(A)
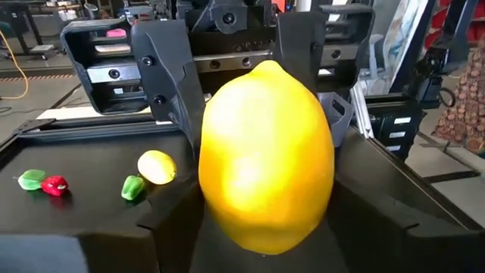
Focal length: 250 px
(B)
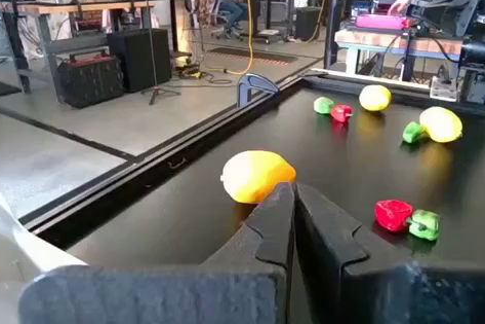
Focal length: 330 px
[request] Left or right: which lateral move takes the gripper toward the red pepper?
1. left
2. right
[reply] 2
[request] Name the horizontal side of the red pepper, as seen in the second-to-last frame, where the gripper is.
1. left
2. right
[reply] 2
